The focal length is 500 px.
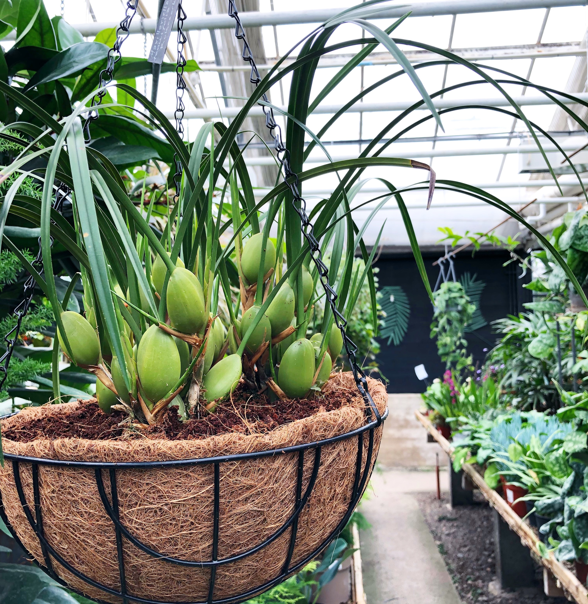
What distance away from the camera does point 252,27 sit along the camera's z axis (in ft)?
5.66

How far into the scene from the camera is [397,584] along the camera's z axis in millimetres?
2617

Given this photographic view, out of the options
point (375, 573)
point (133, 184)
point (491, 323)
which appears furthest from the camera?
point (491, 323)

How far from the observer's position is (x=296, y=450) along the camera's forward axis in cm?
37

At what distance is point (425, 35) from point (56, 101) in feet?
15.1

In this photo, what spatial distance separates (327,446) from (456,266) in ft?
21.7

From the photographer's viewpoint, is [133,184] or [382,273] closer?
[133,184]

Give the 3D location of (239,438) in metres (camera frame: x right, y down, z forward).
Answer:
(-0.04, 0.10, 0.36)

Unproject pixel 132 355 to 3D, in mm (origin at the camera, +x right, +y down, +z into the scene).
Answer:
(-143, 47, 437)

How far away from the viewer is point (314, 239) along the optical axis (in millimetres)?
451

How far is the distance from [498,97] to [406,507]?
2882 mm

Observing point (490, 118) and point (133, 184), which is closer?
point (133, 184)

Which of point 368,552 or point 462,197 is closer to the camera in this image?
point 368,552

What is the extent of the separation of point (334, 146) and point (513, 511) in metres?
3.66

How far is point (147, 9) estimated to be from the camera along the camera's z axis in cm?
288

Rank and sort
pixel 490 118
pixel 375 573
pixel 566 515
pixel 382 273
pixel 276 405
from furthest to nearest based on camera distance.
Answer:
pixel 382 273 > pixel 490 118 > pixel 375 573 > pixel 566 515 > pixel 276 405

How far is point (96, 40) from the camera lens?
1071 millimetres

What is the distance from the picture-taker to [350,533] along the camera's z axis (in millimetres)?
2223

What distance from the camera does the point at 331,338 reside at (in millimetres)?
570

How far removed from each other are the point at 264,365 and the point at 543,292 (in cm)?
271

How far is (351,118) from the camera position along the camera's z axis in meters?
5.34

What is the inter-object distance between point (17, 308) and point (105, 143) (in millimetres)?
487

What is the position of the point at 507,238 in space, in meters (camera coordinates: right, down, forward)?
(1.62, -0.48, 3.75)
